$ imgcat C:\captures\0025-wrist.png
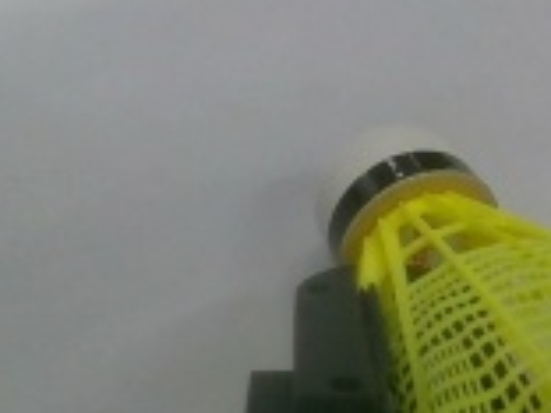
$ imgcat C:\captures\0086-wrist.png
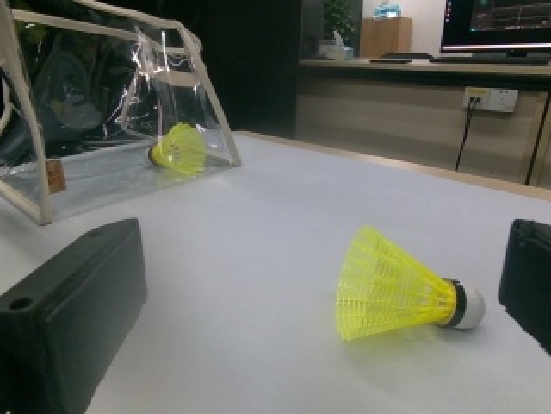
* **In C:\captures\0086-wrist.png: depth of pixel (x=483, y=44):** 1479 mm
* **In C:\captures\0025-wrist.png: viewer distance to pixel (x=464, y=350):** 83 mm
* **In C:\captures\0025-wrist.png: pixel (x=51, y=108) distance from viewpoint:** 165 mm
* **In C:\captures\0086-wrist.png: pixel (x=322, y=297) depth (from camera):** 248 mm
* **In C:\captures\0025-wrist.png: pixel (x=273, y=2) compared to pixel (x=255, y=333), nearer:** pixel (x=255, y=333)
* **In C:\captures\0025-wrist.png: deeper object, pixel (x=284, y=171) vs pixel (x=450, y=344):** pixel (x=284, y=171)
